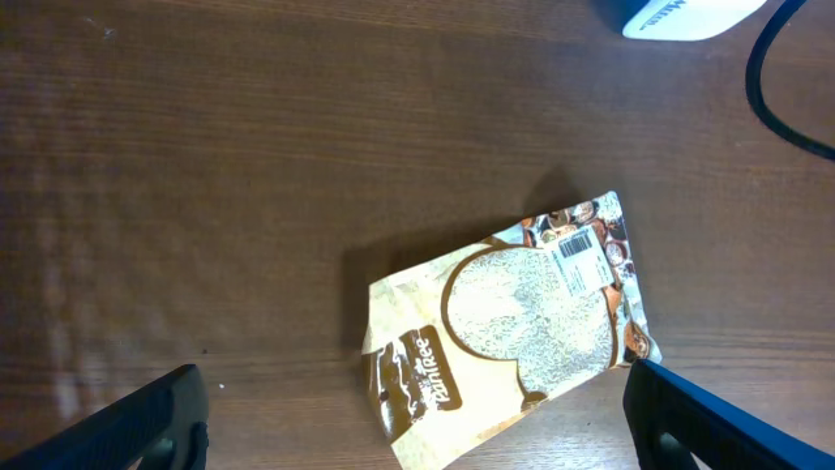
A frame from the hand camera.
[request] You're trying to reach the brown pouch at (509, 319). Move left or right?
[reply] right
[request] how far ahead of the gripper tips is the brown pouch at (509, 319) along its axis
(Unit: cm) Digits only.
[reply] 19.5
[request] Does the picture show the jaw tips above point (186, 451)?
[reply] yes
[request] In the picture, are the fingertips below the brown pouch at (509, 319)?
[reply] yes
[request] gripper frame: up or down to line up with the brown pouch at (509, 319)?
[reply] down
